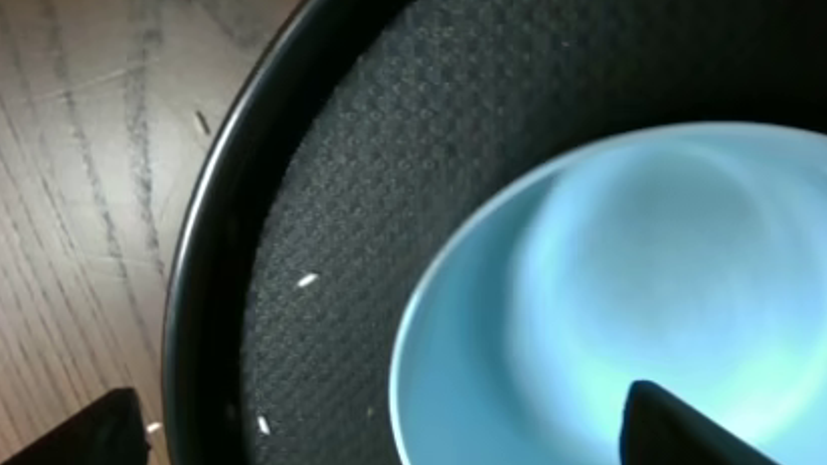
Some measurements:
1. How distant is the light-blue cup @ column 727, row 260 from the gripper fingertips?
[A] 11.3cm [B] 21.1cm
A
